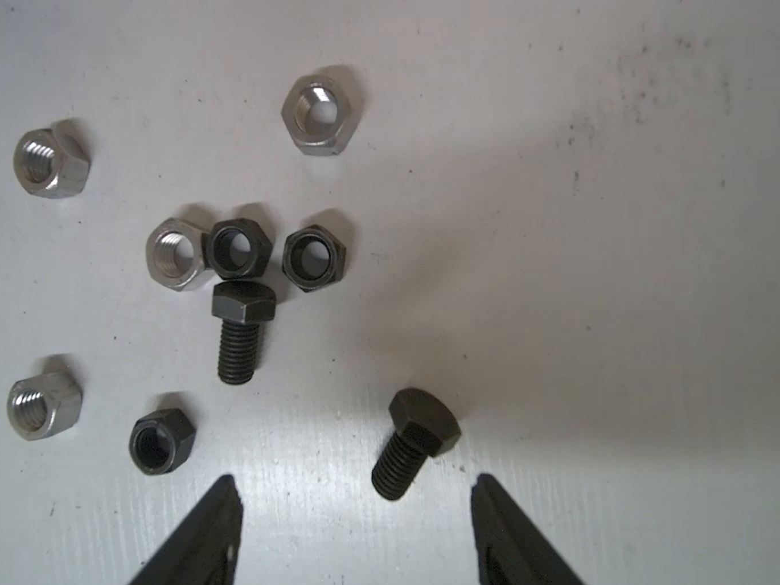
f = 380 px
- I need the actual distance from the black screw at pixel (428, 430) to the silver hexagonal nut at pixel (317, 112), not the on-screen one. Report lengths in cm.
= 11.6
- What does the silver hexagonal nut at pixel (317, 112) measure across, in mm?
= 25
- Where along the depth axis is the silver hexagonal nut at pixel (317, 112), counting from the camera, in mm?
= 148
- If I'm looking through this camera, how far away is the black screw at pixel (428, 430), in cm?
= 12.6
